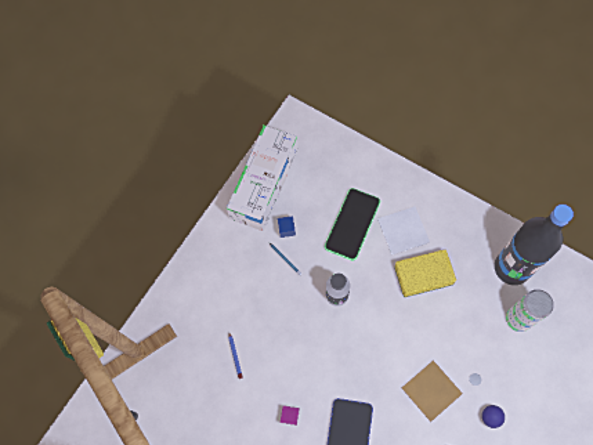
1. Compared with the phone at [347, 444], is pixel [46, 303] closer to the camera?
yes
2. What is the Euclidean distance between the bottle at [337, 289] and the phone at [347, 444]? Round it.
0.3 m
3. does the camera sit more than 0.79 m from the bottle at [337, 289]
yes
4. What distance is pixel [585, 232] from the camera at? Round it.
2.1 m
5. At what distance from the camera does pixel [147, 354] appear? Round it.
1.3 m
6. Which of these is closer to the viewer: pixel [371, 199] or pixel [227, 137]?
pixel [371, 199]
